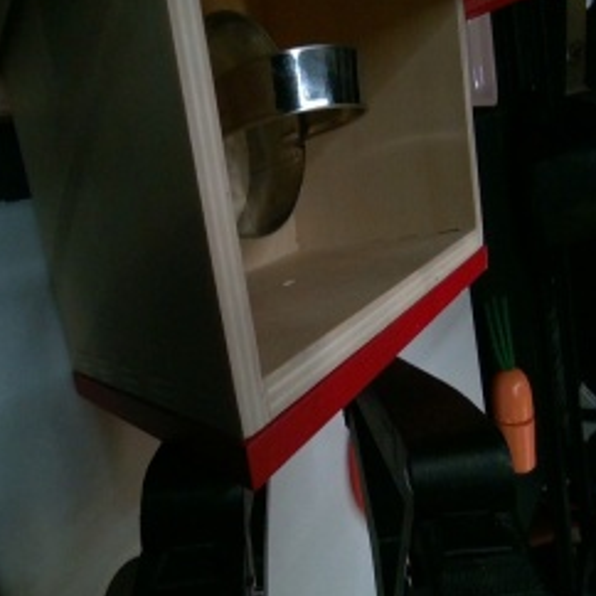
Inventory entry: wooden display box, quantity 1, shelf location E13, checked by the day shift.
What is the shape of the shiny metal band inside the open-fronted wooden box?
Round, like a ring
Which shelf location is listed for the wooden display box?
E13
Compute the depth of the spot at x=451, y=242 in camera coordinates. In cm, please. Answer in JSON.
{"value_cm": 11.6}
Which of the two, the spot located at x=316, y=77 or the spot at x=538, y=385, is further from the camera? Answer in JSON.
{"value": "spot at x=538, y=385"}
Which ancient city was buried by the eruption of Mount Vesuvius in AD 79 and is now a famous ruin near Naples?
Pompeii
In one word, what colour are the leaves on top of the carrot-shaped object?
Green
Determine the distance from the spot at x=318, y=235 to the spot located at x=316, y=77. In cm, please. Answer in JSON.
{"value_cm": 5.9}
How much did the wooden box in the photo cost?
Can't tell from the photo
